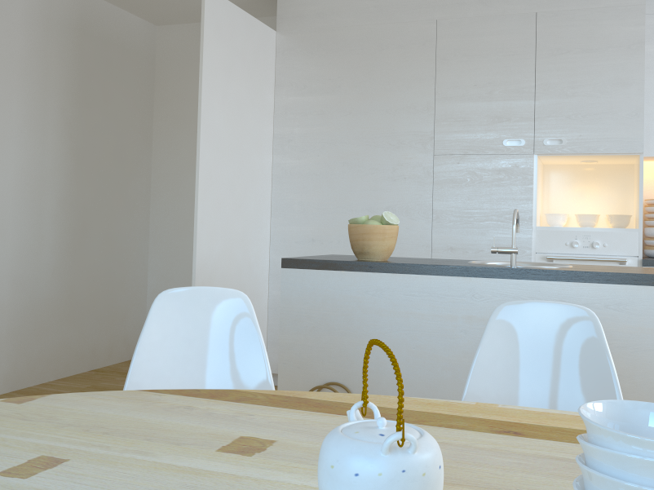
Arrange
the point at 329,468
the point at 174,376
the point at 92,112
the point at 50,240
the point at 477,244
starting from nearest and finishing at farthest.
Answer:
the point at 329,468
the point at 174,376
the point at 477,244
the point at 50,240
the point at 92,112

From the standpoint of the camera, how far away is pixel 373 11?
15.1ft

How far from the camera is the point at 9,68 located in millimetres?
4397

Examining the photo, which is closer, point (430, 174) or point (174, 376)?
point (174, 376)

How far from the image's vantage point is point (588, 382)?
1787 mm

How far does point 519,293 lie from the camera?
2.56 metres

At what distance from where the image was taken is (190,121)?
227 inches

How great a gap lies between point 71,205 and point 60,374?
1.15m

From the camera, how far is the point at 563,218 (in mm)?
4475

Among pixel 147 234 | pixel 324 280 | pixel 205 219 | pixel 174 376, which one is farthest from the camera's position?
pixel 147 234

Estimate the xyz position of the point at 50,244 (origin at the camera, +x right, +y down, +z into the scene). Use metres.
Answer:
(-1.84, -0.01, 4.82)

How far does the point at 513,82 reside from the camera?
4297 millimetres

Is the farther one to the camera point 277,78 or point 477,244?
point 277,78

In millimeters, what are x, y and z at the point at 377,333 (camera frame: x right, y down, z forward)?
(189, 330, 2738)

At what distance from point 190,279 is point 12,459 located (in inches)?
187

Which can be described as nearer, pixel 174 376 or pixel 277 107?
pixel 174 376

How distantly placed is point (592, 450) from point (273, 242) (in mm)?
4167

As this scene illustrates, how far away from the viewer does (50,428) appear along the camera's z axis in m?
1.21

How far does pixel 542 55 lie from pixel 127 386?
3.31 metres

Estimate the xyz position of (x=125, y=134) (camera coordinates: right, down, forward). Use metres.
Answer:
(-1.56, -0.86, 5.53)

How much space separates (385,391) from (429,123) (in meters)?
2.22

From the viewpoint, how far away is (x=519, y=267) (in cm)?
260

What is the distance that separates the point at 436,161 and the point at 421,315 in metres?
1.98
